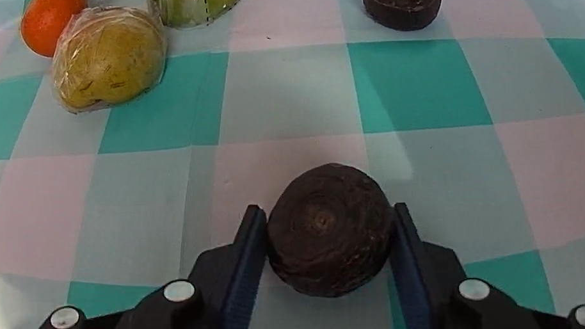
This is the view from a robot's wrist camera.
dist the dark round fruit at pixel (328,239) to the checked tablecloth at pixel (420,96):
9 centimeters
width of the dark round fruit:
4 centimeters
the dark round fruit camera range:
10 centimeters
